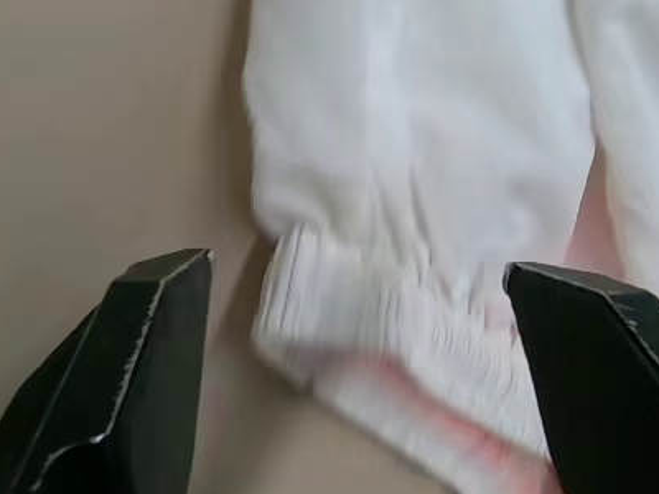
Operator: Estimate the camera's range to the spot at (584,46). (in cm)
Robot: Measured from the camera, the spot at (584,46) is 16.6 cm away.
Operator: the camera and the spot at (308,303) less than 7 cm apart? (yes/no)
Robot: no
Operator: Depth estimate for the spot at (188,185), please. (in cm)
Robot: From where the picture was taken, the spot at (188,185) is about 11.7 cm away.
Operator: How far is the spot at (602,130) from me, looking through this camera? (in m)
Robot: The spot at (602,130) appears at a camera distance of 0.169 m.
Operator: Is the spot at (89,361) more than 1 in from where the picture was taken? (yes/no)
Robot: yes
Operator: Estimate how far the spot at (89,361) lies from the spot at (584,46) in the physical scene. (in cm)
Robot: Going straight from the spot at (584,46) to the spot at (89,361) covers 14.8 cm.
